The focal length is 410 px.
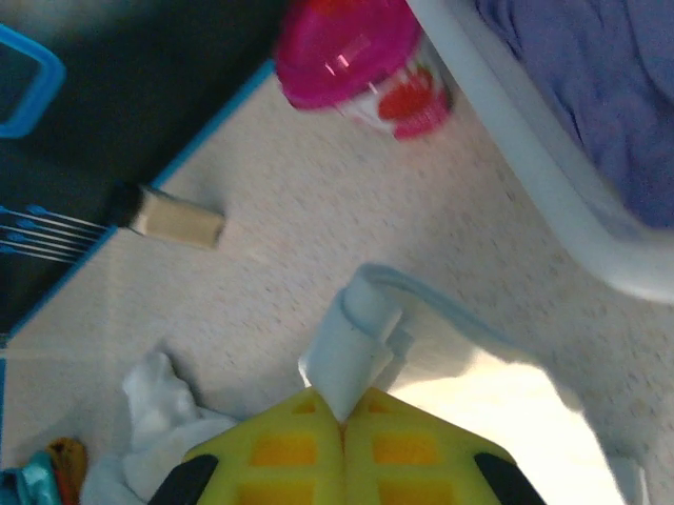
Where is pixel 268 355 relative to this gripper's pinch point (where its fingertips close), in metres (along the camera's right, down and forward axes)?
(-0.064, 0.053, 0.273)

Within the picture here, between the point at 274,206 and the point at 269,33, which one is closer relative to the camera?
the point at 274,206

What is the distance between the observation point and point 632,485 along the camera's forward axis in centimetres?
19.6

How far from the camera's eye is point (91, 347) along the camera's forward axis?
0.570 m

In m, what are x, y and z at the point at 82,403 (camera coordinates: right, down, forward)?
(-0.348, 0.200, 0.555)

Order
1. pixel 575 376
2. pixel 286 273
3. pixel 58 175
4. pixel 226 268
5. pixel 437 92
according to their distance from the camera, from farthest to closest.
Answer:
pixel 58 175
pixel 226 268
pixel 286 273
pixel 437 92
pixel 575 376

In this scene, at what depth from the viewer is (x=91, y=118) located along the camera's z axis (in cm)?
46.1

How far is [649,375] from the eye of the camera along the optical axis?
0.207 metres

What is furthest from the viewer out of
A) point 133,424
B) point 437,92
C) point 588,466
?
point 133,424

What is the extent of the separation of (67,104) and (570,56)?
18.61 inches

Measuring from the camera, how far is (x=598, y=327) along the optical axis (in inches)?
8.78

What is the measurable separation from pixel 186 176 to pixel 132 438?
309 mm

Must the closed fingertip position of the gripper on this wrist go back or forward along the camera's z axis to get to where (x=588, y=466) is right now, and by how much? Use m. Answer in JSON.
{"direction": "forward", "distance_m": 0.099}

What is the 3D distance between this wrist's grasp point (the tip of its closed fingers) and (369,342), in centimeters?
2.1

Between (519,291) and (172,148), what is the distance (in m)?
0.461

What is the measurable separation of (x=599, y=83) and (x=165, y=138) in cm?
46.7

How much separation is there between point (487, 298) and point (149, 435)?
1.264ft

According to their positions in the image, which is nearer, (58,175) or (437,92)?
(437,92)

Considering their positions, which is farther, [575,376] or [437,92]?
[437,92]

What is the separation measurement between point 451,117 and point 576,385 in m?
0.195

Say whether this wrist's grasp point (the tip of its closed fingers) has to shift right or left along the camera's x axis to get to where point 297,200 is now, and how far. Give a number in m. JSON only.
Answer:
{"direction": "left", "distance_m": 0.039}

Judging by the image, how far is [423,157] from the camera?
309 mm

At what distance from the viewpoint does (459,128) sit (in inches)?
11.61

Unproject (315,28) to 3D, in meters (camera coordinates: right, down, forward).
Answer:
(-0.014, -0.138, 0.248)

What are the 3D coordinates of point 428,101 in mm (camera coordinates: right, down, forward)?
(59, -103, 272)

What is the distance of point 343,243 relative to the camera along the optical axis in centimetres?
33.9

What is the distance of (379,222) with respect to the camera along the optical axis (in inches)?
12.65
